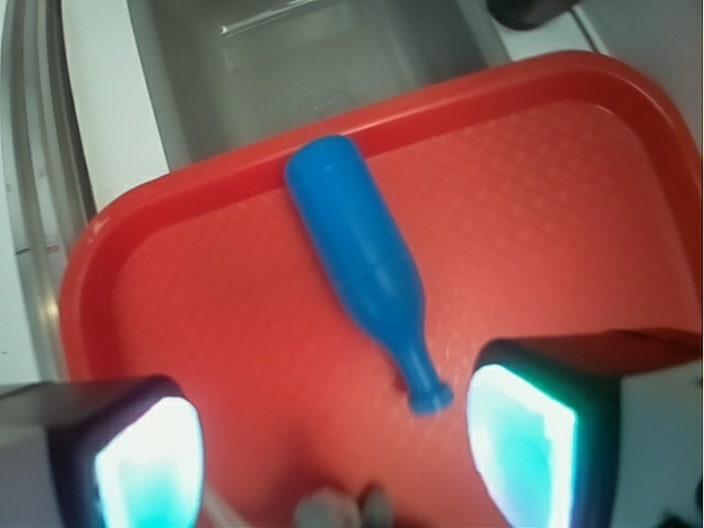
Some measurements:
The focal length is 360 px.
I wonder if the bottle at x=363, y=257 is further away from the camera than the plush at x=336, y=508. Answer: yes
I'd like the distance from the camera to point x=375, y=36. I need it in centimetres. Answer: The depth is 20 cm.
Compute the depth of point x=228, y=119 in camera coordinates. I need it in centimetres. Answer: Maybe 20 cm.
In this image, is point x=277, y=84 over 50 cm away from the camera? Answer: no
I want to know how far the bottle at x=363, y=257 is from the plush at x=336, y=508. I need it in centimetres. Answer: Roughly 8 cm.
